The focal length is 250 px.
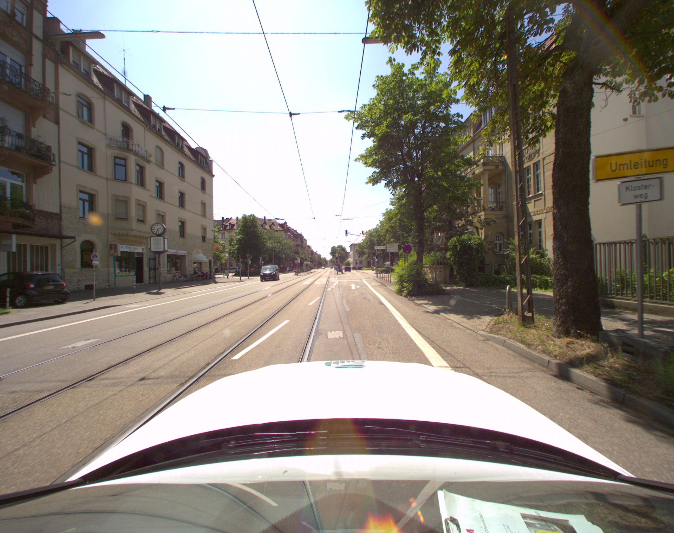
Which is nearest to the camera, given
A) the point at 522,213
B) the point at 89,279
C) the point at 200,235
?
the point at 522,213

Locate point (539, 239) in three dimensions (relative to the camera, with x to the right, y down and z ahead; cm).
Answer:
(1627, -205, 2077)

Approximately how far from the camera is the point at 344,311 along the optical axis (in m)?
8.70

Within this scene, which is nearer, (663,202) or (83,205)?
(663,202)

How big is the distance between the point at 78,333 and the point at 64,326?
167 centimetres

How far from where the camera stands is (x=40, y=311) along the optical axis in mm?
10121

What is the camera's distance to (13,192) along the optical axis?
13.6 m

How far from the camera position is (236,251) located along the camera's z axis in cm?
5352

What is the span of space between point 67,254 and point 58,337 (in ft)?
52.1

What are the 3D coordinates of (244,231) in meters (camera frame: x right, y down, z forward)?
(-21.03, -7.09, 54.39)

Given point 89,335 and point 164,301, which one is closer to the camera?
point 89,335

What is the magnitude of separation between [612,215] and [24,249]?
35.8 m

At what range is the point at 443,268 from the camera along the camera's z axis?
18975mm

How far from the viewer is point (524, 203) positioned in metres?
5.68

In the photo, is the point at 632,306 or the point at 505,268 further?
the point at 505,268

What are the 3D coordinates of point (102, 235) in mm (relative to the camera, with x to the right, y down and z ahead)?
(-18347, -2215, 19378)

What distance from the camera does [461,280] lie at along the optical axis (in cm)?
1607

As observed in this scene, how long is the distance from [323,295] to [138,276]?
19970 millimetres

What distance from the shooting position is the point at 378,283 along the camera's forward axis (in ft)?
81.1

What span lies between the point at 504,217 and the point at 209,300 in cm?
2201

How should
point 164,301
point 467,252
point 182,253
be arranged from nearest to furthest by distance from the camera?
point 164,301 < point 467,252 < point 182,253

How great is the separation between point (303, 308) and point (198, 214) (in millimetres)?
31255

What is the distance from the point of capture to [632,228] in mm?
16126
